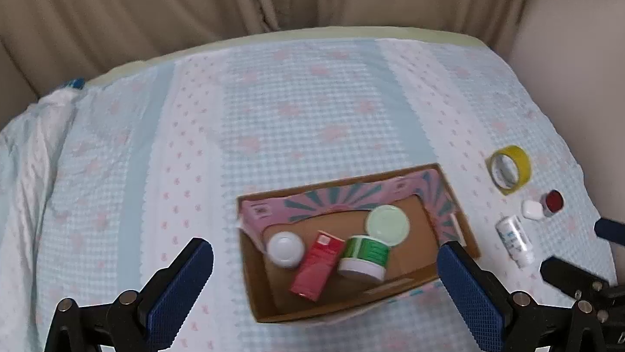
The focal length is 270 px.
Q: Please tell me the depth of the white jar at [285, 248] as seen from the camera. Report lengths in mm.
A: Estimated at 367 millimetres.
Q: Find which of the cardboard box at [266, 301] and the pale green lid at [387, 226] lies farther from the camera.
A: The more distant is the pale green lid.
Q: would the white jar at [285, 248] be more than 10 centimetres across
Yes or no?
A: no
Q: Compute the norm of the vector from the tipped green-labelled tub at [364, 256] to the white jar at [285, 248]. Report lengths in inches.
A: Around 4.4 inches.
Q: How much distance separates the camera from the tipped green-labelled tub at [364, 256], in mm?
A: Its depth is about 352 millimetres.
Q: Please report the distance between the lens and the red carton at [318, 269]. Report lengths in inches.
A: Close to 14.2 inches.
